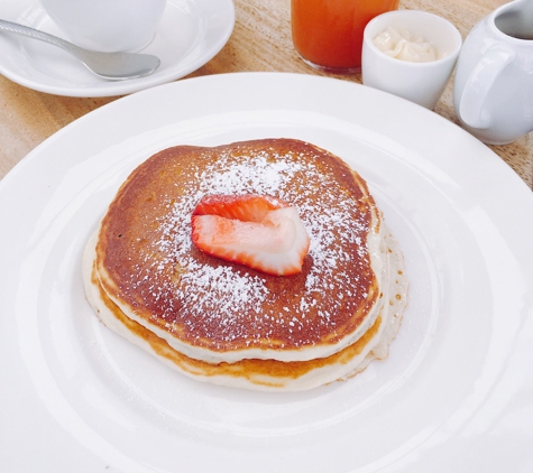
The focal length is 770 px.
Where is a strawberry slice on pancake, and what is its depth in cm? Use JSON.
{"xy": [251, 232], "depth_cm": 35.4}
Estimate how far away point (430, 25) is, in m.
0.46
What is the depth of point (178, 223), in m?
0.38
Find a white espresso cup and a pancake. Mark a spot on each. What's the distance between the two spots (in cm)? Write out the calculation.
White espresso cup: at (411, 71), depth ≈ 43.6 cm
Pancake: at (239, 296), depth ≈ 35.3 cm
Gap across the image ≈ 15.4 cm
Depth gap = 43.6 - 35.3 = 8.3 cm
Total distance = sqrt(gap across the image^2 + depth gap^2) = sqrt(15.4^2 + 8.3^2) = 17.5 cm
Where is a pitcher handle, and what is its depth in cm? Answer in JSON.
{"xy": [483, 85], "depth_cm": 40.4}
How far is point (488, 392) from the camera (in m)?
0.34
